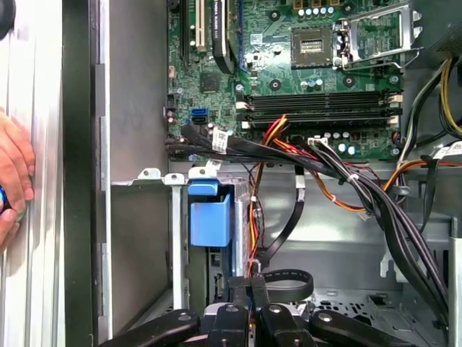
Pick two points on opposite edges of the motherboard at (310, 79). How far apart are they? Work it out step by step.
Physical size ~ 24.3 cm
Opposite edges: (168, 78), (401, 80)
Size in pixels = sqrt((401 - 168)**2 + (80 - 78)**2) = 233 px
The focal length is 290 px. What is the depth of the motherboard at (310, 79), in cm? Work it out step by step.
Distance = focal length * physical size / size in pixels = 290 * 24.3 / 233 = 30.2 cm
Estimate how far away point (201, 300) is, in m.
0.177
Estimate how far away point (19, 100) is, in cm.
37.4
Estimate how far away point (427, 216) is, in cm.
21.2
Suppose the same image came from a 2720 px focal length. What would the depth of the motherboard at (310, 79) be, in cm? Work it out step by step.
Distance = focal length * physical size / size in pixels = 2720 * 24.3 / 233 = 283.7 cm
